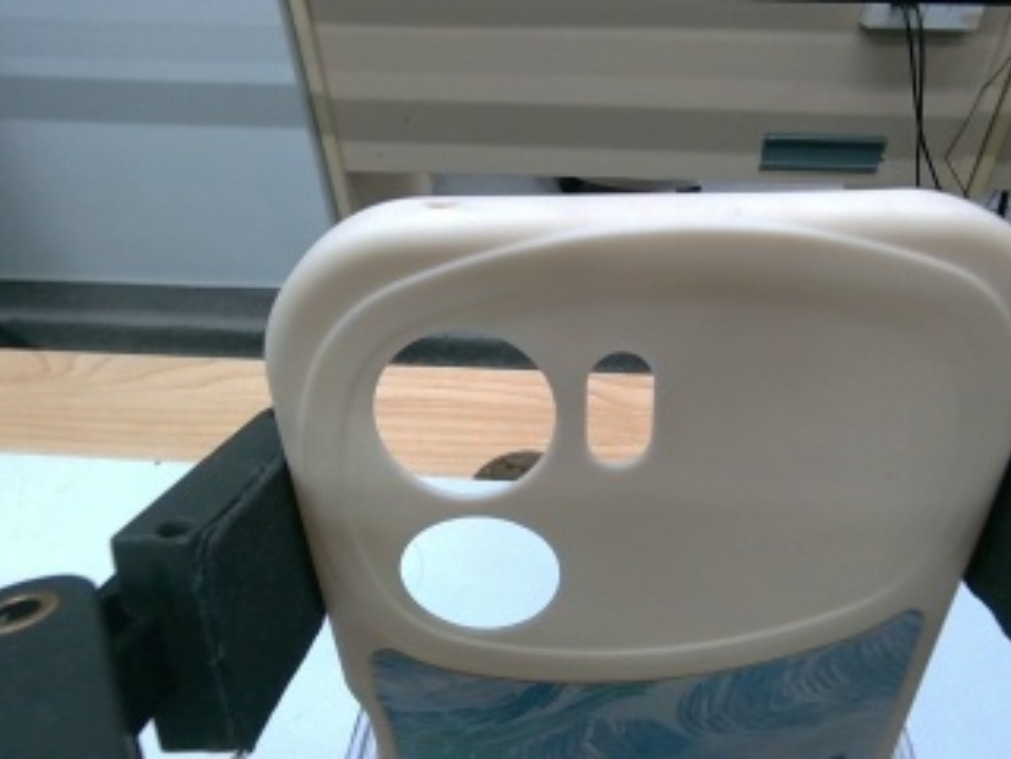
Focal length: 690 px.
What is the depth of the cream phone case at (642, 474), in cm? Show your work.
True span ≈ 7.7 cm
Edge pixels: (292, 474), (999, 474)
Apparent span = 999 − 292 = 707 px
Distance from the camera = focal length × true span ÷ apparent span = 690 × 7.7 ÷ 707 = 7.5 cm
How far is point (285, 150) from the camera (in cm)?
126.8
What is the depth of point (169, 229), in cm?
138.2
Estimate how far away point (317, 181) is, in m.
1.307
